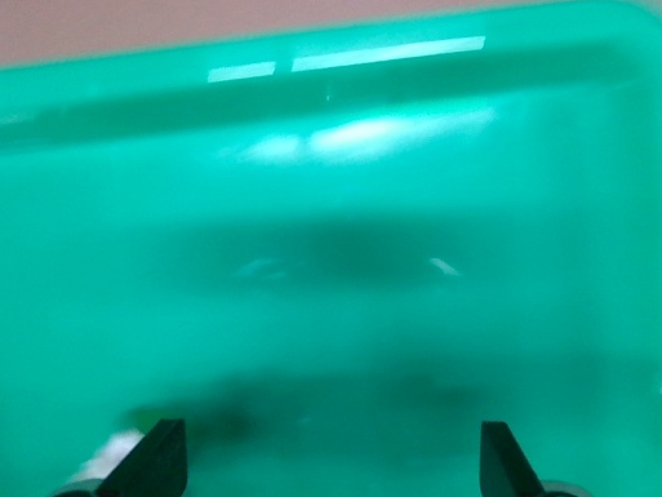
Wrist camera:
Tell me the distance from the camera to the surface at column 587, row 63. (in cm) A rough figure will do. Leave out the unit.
17
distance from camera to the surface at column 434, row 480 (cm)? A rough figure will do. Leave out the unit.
21
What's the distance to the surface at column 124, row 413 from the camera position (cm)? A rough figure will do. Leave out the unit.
22
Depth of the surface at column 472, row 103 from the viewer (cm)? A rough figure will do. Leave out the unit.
19
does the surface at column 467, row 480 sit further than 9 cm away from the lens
Yes
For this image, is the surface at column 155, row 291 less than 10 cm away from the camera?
No
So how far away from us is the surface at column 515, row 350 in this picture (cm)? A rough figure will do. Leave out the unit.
20
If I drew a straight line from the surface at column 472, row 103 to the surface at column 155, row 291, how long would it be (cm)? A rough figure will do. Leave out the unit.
15
